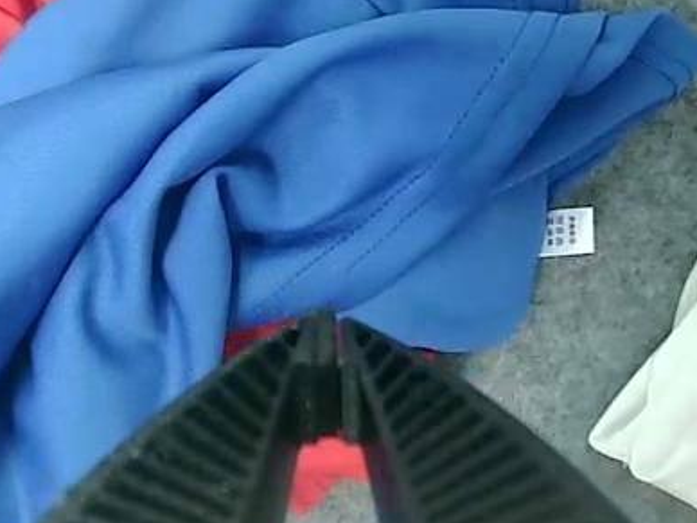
estimated 3D distance, point (x=78, y=126) to point (x=335, y=331) - 9.2 centimetres
further back: point (x=579, y=63) or point (x=326, y=387) - point (x=579, y=63)
far object point (x=428, y=367) vs point (x=313, y=187) - point (x=313, y=187)
